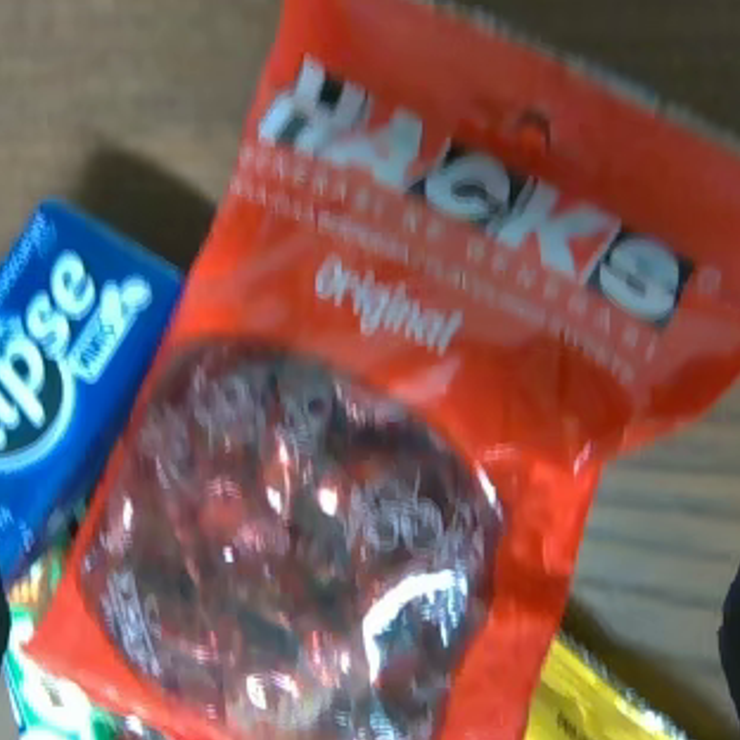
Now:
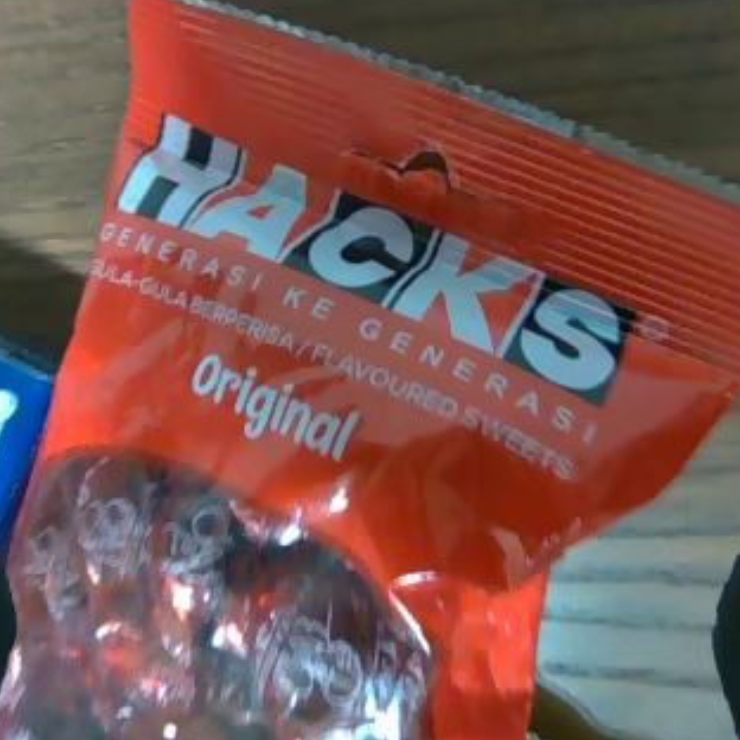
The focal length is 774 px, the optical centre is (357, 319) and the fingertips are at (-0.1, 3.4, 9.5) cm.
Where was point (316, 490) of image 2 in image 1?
[418, 376]
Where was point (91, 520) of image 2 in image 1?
[208, 399]
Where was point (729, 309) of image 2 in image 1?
out of view
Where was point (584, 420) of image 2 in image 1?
[647, 342]
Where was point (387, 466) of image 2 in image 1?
[482, 360]
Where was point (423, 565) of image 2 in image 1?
[502, 445]
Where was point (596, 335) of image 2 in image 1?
[660, 277]
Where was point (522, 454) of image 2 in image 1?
[595, 361]
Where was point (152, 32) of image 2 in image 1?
out of view
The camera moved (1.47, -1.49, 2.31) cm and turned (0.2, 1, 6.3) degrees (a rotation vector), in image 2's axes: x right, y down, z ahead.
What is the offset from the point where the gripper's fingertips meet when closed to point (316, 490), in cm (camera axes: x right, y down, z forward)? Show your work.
In image 1: (418, 376)
Lens distortion: small
With the camera's turn undone = (418, 376) rotated by (-0.2, -1, -6.3) degrees = (410, 372)
Parallax in y = 372 - 490 = -118 px
Pixels from centre = 372 - 319 = 53 px
Depth = (focal length × move down - pixels from centre × move ahead) / parallax = (774 × (-1.49) - 53 × 2.31) / (-118) = (-1153.26 - 122.43) / (-118) = -1275.69 / (-118) = 10.8 cm
Right of the camera = (x - centre x) × depth / focal length = (316 - 357) × 10.8 / 774 = -0.6 cm
Down from the camera = (y - centre y) × depth / focal length = (490 - 319) × 10.8 / 774 = 2.4 cm
From the fingertips = (right, down, depth) - fingertips = (-0.6, 2.4, 10.8) - (-0.1, 3.4, 9.5) = (-0.5, -1.0, 1.3) cm
Would the fingertips close on that exact spot? no
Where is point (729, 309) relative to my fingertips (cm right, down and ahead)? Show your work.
In image 1: out of view, so can't triangulate
Depth ≈ 11.4 cm
Right of the camera = (x - centre x) × depth / focal length = (729 - 357) × 11.4 / 774 = 5.5 cm
Down from the camera = (y - centre y) × depth / focal length = (309 - 319) × 11.4 / 774 = -0.1 cm
From the fingertips = (right, down, depth) - fingertips = (5.5, -0.1, 11.4) - (-0.1, 3.4, 9.5) = (5.6, -3.5, 1.9) cm
Would the fingertips close on that exact spot? no
